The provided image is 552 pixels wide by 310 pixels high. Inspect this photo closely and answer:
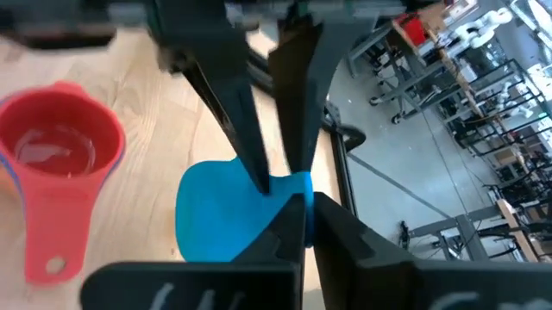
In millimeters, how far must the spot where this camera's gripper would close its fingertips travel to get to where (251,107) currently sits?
44

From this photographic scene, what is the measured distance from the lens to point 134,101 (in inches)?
12.38

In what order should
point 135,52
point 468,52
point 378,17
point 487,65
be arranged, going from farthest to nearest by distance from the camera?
point 487,65 > point 468,52 > point 135,52 > point 378,17

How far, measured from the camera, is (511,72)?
12.749ft

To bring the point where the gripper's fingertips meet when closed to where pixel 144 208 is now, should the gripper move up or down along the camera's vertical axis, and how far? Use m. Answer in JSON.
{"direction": "down", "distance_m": 0.032}

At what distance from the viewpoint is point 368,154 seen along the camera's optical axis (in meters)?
2.721

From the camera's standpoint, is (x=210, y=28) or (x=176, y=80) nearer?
(x=210, y=28)

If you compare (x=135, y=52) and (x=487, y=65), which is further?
(x=487, y=65)

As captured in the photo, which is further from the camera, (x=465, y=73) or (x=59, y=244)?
(x=465, y=73)

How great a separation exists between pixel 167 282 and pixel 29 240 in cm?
19.8

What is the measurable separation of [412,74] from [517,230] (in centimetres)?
197.2

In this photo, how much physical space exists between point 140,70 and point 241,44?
29.4cm

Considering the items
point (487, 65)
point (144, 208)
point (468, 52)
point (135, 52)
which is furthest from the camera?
point (487, 65)

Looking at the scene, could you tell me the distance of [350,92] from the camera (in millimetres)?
3155

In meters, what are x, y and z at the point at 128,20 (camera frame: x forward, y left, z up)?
(0.097, 0.052, 0.048)

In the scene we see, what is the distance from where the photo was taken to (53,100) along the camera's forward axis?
209 millimetres

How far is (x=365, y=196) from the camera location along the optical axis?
2286 mm

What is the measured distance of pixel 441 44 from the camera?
9.720 ft

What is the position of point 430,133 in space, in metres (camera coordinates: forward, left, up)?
(4.782, -2.653, 0.414)

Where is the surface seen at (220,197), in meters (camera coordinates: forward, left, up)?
(0.151, 0.031, -0.022)

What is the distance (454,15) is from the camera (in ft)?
10.077

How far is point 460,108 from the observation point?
15.134 feet

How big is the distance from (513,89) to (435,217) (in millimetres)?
2460

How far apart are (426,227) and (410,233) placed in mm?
151

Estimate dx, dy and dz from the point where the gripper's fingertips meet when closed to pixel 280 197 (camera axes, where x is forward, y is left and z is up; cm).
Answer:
(1.8, 0.9, 0.0)

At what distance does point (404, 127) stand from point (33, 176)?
4291mm

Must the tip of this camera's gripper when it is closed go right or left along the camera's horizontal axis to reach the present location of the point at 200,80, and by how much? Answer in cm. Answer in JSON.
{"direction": "left", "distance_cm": 4.1}
